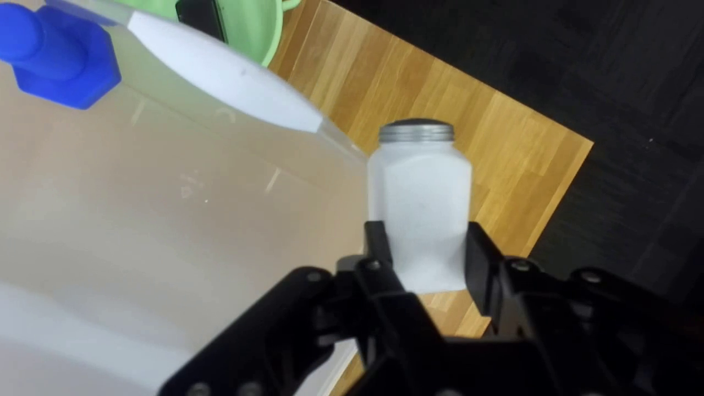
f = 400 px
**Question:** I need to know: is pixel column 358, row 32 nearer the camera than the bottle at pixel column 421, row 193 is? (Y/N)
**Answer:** N

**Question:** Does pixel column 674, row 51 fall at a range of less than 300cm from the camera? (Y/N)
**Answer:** Y

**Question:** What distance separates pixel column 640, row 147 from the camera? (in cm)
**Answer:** 142.7cm

